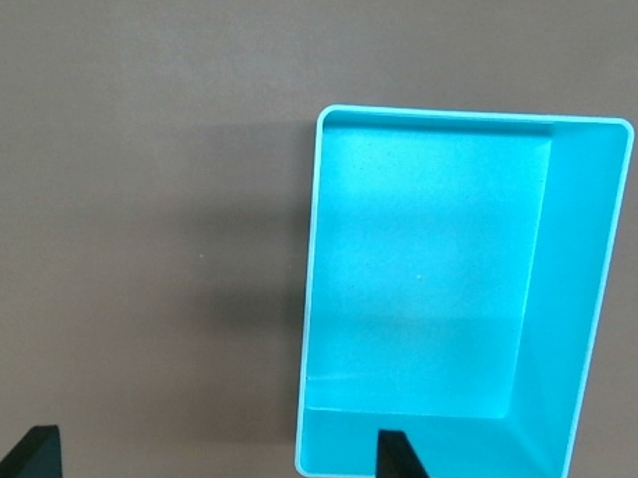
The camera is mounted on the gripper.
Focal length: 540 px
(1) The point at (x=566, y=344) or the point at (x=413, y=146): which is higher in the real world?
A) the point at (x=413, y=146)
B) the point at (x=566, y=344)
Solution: B
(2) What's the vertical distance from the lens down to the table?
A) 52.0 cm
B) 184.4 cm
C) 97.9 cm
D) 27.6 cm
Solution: A
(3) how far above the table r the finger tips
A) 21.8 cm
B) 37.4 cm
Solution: B
